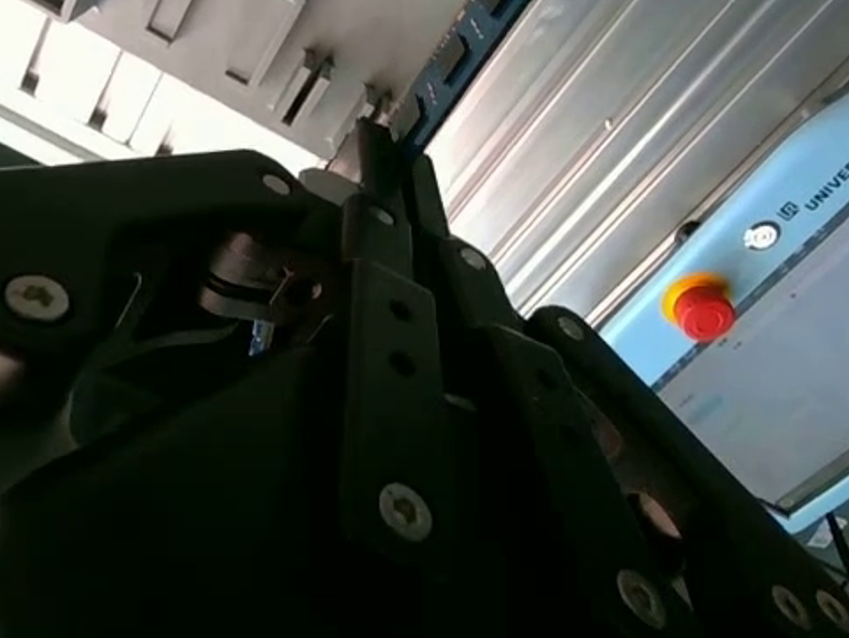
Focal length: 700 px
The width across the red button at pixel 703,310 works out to three centimetres.
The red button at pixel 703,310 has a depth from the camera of thirty-seven centimetres.
